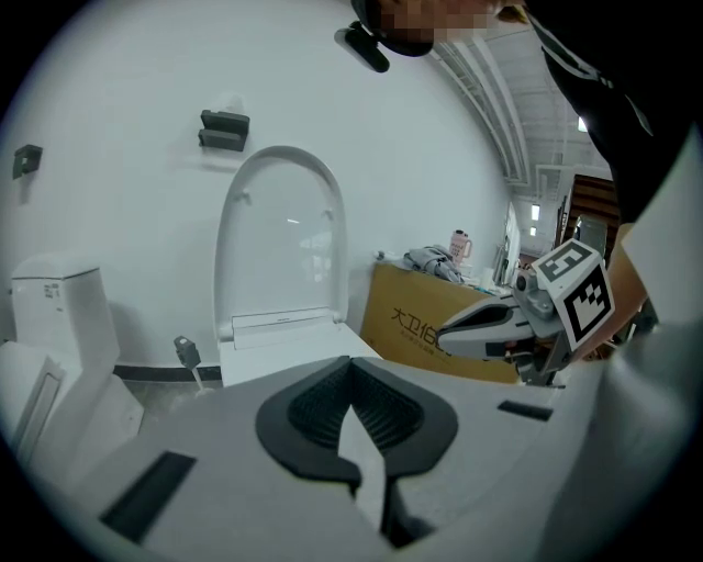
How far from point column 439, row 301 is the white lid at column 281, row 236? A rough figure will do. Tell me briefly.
Straight line: 23 inches.
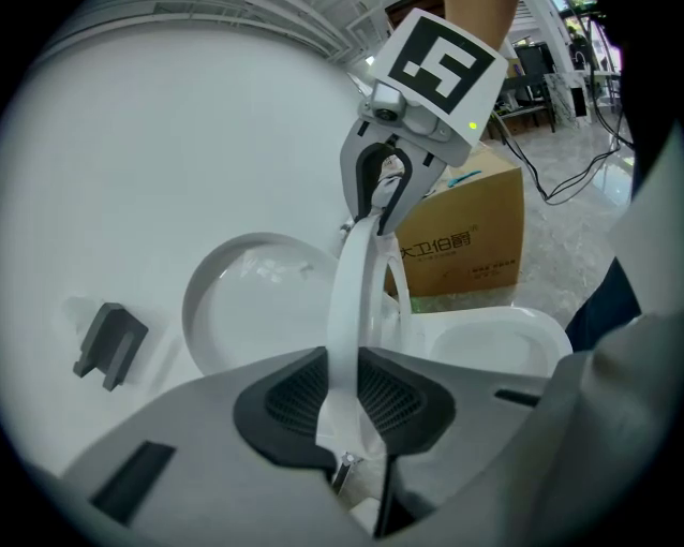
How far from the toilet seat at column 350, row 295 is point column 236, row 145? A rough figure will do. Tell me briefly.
Straight line: 29 inches.
